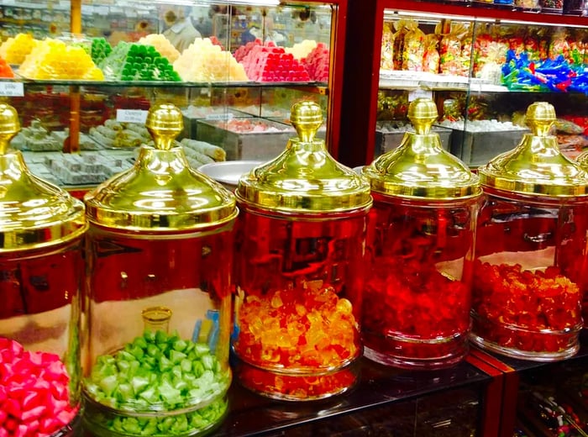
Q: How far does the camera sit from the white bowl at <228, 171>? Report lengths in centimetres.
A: Somewhere near 158.0 centimetres.
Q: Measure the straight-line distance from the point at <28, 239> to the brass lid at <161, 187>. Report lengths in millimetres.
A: Estimated: 162 millimetres.
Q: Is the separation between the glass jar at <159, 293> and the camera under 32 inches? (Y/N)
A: N
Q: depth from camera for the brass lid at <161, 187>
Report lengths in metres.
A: Its depth is about 1.150 metres.
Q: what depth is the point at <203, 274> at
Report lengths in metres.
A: About 1.205 metres from the camera.
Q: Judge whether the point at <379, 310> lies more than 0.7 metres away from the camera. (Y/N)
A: Y
